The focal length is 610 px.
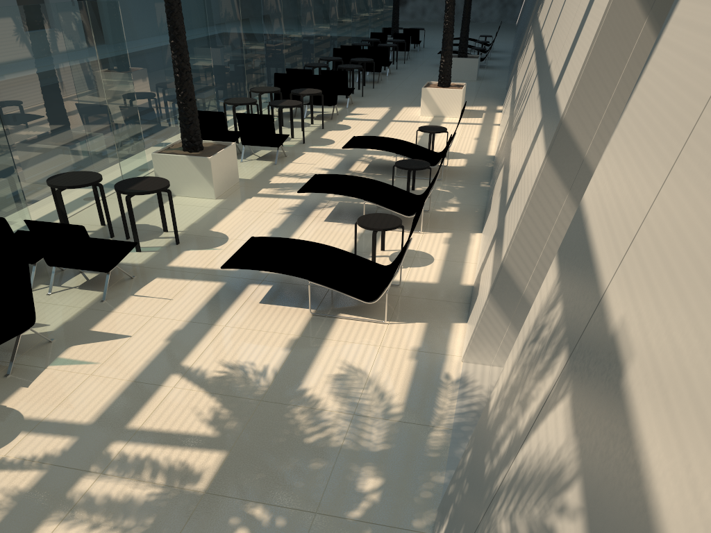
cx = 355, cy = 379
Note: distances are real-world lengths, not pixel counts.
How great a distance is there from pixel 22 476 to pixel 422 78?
1951 cm

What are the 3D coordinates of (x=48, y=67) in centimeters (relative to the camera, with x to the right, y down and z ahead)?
(-410, -416, 809)

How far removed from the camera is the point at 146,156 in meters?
9.74

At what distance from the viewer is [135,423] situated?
494 cm

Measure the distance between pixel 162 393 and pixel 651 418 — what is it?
457cm

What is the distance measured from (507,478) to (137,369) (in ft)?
13.5

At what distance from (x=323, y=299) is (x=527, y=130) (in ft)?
9.67

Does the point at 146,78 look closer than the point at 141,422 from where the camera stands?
No

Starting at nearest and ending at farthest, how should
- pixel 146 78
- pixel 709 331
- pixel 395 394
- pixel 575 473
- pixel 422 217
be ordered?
pixel 709 331 → pixel 575 473 → pixel 395 394 → pixel 422 217 → pixel 146 78

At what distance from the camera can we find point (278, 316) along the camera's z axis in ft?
21.2

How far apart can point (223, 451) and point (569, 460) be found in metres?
3.31

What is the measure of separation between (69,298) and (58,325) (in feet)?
2.04

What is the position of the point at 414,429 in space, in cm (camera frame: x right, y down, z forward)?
(48, 41, 491)

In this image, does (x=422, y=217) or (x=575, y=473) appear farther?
(x=422, y=217)

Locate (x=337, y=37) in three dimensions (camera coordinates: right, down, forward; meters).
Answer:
(-0.64, -11.83, 20.93)

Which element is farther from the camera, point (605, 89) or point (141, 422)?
point (141, 422)

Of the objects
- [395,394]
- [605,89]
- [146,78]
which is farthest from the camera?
[146,78]

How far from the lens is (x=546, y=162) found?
461cm

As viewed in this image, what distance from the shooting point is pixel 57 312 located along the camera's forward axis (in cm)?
648

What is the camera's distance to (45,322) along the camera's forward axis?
20.7 ft

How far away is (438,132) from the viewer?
11.5m

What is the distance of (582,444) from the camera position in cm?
176

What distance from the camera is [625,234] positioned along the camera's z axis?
6.57 feet
